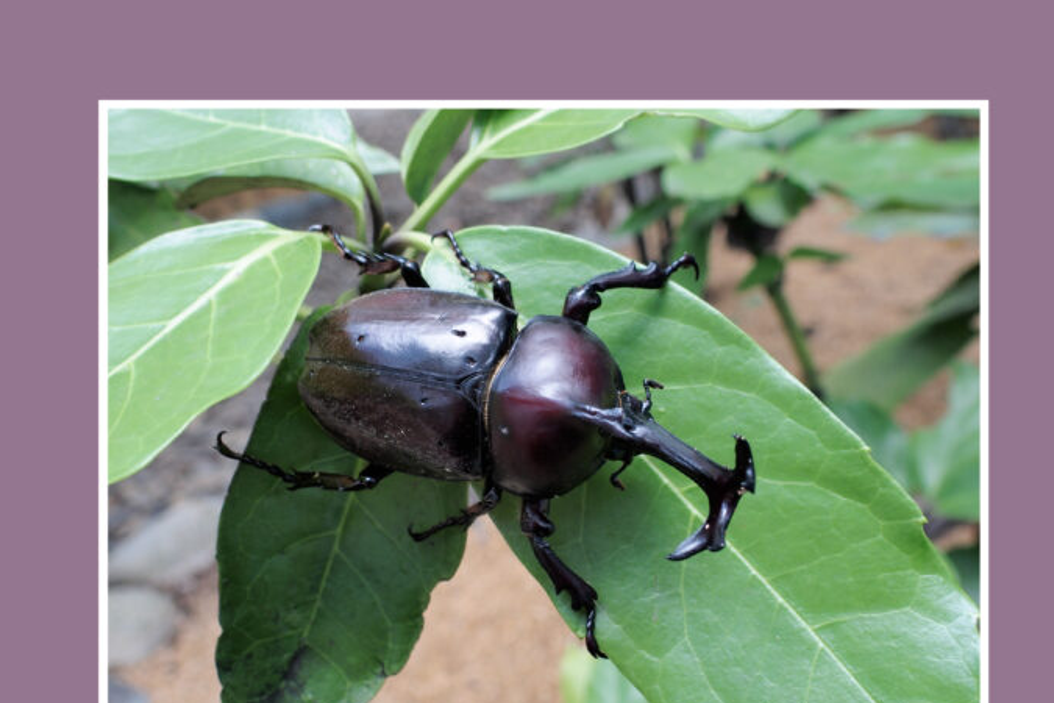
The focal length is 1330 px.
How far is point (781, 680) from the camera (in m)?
0.190
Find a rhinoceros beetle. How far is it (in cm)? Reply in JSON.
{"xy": [492, 403], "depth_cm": 21.1}
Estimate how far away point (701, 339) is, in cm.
19.4
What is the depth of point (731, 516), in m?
0.191
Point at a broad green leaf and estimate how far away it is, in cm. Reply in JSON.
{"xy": [781, 560], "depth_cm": 19.1}
